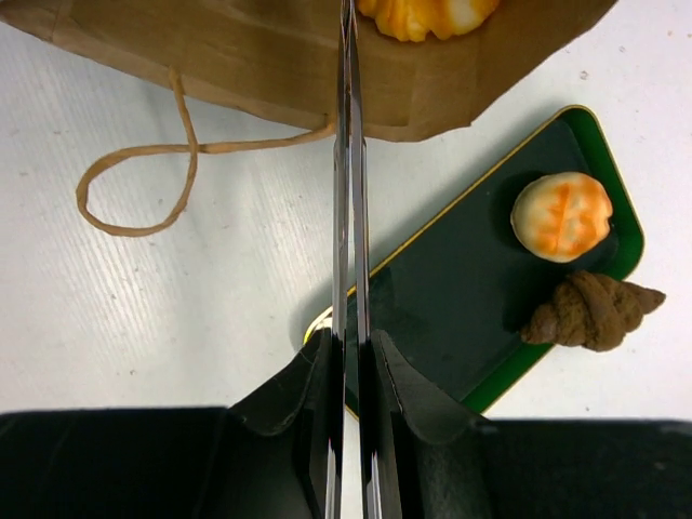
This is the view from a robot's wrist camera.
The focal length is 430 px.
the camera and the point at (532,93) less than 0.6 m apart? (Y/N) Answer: Y
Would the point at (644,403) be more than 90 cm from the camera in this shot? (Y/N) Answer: N
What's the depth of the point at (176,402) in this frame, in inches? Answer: 12.5 in
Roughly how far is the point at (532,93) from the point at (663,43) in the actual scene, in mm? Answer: 151 mm
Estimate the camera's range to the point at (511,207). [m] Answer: 0.370 m
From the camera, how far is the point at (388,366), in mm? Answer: 106 mm
